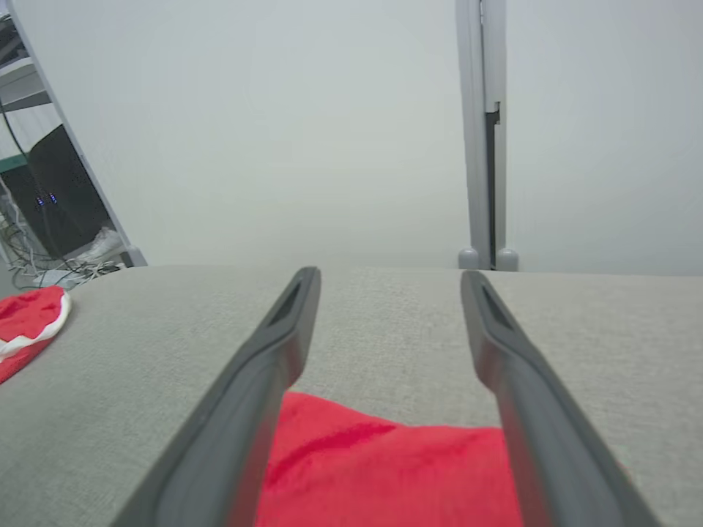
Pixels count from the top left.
The range from the camera to the surface at (384,394) is 259 mm.
Of the surface at (23,209) and the surface at (146,181), the one farther from the camera is the surface at (23,209).
Between the surface at (492,21) and the surface at (526,183), the one that comes first in depth is the surface at (492,21).
The surface at (492,21) and the surface at (23,209) sit about 1972 mm from each other.
From the lens, the surface at (639,47) is about 423 mm away.
